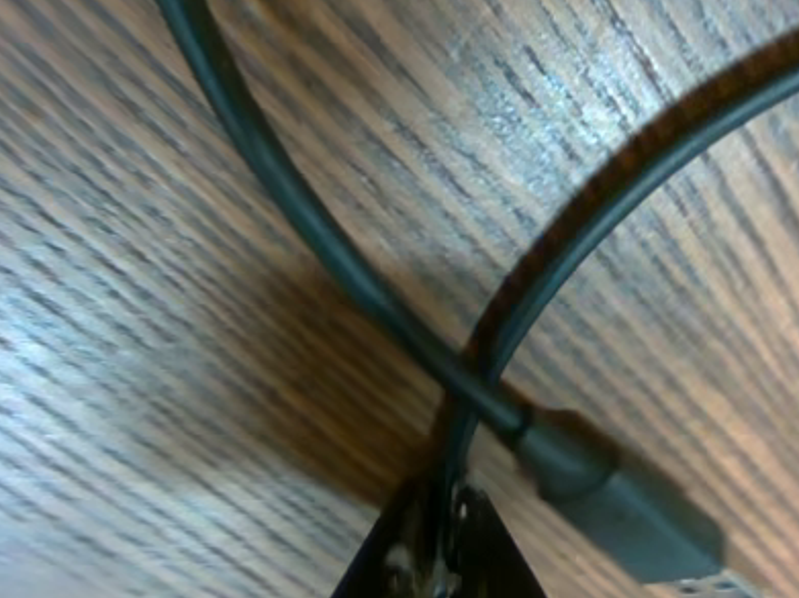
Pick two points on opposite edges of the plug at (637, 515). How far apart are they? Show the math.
True size ≈ 1.4 cm
Opposite edges: (606, 551), (669, 479)
Apparent size = √((669 − 606)² + (551 − 479)²) = 96 px
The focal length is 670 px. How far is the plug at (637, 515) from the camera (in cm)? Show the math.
Depth = focal length × true size ÷ apparent size = 670 × 1.4 ÷ 96 = 9.8 cm
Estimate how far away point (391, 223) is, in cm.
8.1
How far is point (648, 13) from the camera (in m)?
0.08
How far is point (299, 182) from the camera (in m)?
0.07
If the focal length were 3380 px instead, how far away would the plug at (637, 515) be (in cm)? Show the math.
Depth = focal length × true size ÷ apparent size = 3380 × 1.4 ÷ 96 = 49.3 cm
